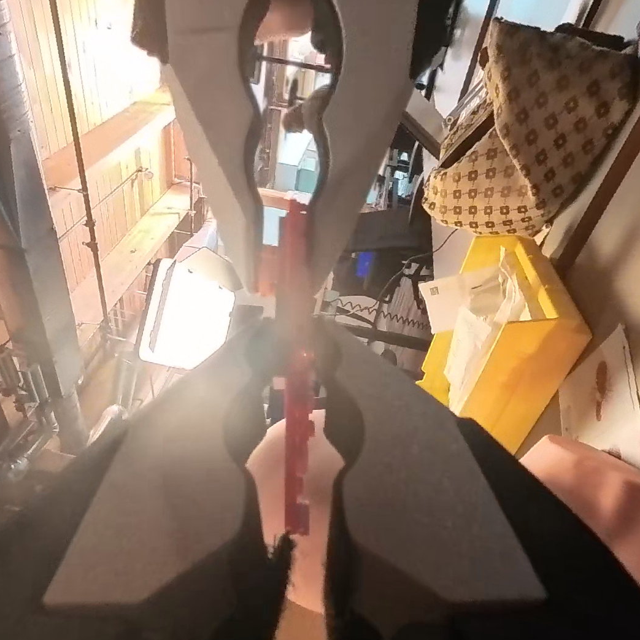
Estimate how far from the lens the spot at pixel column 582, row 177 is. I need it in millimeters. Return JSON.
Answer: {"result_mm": 659}
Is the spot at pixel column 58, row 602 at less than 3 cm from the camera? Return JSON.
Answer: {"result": false}
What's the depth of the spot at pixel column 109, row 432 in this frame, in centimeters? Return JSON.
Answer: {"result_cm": 8.8}
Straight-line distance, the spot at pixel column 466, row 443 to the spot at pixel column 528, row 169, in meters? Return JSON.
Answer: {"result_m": 0.650}
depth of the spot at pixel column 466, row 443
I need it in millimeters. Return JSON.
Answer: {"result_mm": 89}
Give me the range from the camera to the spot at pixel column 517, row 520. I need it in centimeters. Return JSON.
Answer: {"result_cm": 7.4}
